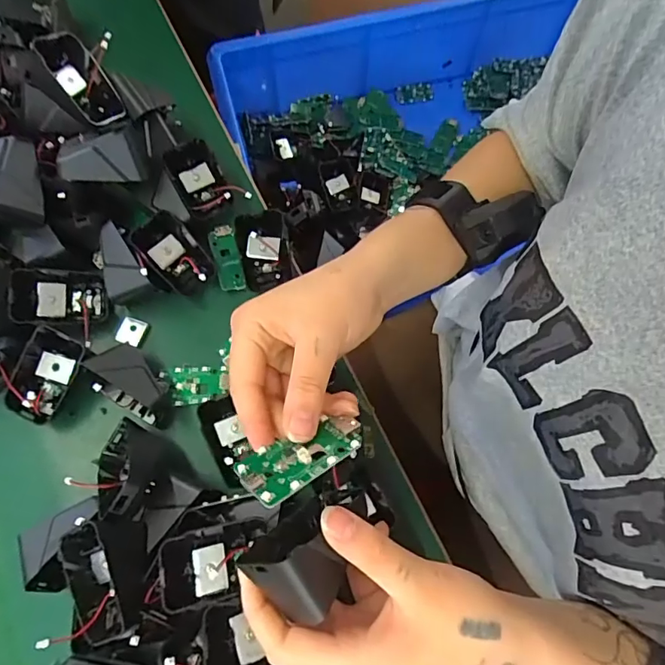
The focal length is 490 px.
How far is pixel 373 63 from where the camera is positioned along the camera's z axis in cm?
76.0

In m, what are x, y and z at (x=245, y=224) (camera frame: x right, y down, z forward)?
(-0.074, -0.092, 0.422)

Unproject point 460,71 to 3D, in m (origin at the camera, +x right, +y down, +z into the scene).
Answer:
(0.214, -0.438, 0.823)

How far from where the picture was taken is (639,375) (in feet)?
0.69

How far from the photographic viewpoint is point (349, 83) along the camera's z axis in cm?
78.3

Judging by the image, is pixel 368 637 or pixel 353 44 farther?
pixel 353 44

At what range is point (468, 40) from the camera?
772mm

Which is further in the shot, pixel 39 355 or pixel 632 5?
pixel 39 355

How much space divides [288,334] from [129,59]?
42.1cm

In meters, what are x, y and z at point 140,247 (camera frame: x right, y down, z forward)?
(-0.158, -0.070, 0.403)

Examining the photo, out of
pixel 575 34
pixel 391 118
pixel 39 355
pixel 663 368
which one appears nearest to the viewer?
pixel 663 368

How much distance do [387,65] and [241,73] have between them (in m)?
0.23

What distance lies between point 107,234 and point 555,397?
35.4 cm

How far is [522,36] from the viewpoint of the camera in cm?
79.6

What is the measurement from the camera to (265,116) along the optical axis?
0.79 m

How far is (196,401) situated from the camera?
1.320ft

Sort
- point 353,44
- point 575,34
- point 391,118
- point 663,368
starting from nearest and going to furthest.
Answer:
point 663,368 < point 575,34 < point 353,44 < point 391,118

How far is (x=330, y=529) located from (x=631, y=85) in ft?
0.81

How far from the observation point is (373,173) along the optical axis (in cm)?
70.6

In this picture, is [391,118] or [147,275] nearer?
[147,275]

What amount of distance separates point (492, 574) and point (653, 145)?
438mm

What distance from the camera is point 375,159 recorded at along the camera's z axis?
0.70 metres

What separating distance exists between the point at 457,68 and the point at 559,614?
0.81 meters
